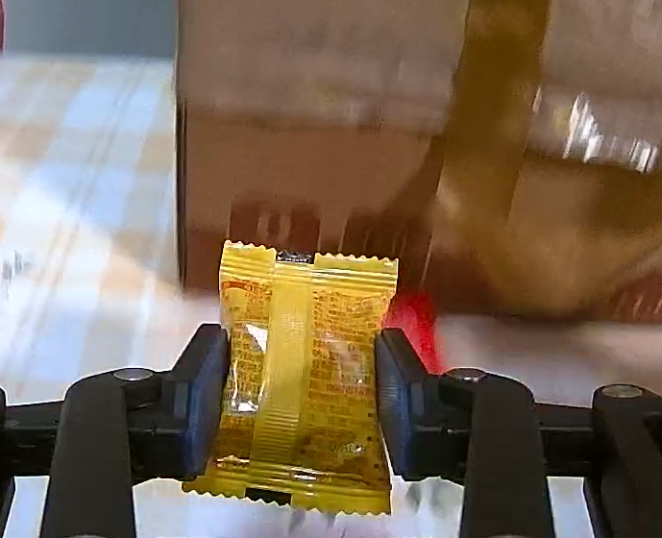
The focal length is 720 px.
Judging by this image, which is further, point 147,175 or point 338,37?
point 147,175

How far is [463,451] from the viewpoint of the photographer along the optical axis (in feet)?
0.338

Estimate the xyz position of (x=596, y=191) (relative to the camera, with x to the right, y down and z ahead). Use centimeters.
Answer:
(10.4, -2.8, 26.6)

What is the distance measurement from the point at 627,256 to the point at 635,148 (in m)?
0.052

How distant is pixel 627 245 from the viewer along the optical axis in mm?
283

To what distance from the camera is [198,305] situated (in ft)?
1.005

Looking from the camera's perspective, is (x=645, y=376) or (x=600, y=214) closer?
(x=600, y=214)

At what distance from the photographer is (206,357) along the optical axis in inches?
4.87

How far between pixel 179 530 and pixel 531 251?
16.4cm

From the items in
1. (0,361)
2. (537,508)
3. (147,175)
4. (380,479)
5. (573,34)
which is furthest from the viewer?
(147,175)

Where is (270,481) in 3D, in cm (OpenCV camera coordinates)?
(-1.2, 4.4, 14.3)

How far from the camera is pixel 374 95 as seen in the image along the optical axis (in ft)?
0.816

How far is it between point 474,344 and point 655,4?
0.159 m

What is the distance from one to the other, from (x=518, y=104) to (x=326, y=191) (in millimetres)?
80

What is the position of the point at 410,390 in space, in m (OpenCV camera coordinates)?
(0.013, 0.019, 0.112)

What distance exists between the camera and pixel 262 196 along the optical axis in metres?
0.276

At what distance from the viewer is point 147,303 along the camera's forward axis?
30.4cm

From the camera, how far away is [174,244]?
33.9cm

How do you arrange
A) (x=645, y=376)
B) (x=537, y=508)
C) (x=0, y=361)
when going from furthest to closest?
(x=645, y=376), (x=0, y=361), (x=537, y=508)

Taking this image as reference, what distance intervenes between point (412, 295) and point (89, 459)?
23.2 centimetres

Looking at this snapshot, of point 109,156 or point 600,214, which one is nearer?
point 600,214

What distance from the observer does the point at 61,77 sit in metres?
0.472

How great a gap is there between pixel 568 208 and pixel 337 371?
15.5 cm
